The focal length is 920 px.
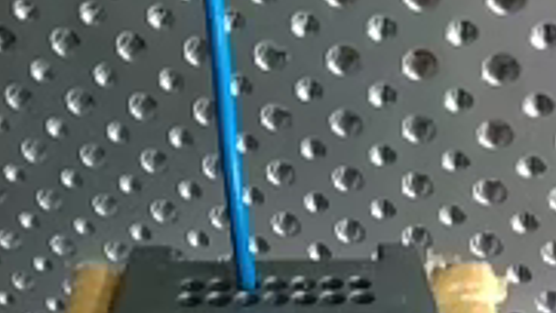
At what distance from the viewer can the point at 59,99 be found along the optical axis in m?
0.275

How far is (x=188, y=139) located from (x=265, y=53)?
41 mm

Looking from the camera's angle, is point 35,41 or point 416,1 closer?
point 416,1

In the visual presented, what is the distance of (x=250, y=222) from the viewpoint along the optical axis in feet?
0.936

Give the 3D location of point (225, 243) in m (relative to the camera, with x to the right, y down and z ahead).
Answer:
(-0.017, 0.028, 0.294)

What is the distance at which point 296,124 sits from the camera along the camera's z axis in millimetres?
259

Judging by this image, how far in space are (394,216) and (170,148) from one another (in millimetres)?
70

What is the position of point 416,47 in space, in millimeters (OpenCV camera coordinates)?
(35, -28, 236)

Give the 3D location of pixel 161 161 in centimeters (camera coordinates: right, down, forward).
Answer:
(-3.6, 0.1, 28.3)

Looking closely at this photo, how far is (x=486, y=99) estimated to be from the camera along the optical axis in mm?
241

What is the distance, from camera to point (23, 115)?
0.924 feet

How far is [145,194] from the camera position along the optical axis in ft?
0.949

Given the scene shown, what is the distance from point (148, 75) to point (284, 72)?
4.0 cm

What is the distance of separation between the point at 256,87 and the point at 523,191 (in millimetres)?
79

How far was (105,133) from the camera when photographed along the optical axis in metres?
0.278

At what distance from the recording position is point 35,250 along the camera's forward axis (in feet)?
1.044

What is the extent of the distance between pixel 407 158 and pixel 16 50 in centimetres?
11.6

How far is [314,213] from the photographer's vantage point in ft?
0.909

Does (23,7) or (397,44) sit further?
(23,7)

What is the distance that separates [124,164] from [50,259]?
5.8 cm

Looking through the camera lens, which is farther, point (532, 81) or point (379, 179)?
point (379, 179)
